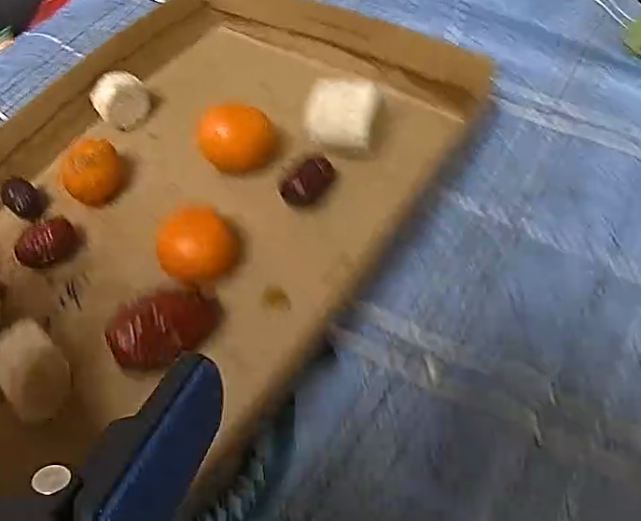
depth from camera for the spot at <550, 489>
A: 0.712 m
B: 0.089 m
C: 0.178 m
D: 0.356 m

C

What's the distance between the spot at <113, 396> and the spot at <142, 190>?
A: 0.229 m
B: 0.049 m
C: 0.106 m

C

The spot at <285, 151> or the spot at <113, 396>, which one's closer?
A: the spot at <285, 151>
B: the spot at <113, 396>

B

depth of the spot at <463, 158>
A: 0.169 m
B: 0.268 m

B

How far apart, point to point, are the spot at <463, 158> and the spot at <550, 489>?
A: 0.160 m
B: 0.276 m

A

How much is the distance from the spot at <518, 366> to the spot at <285, 151>?
A: 0.069 m
B: 0.151 m
C: 0.224 m
D: 0.102 m

B

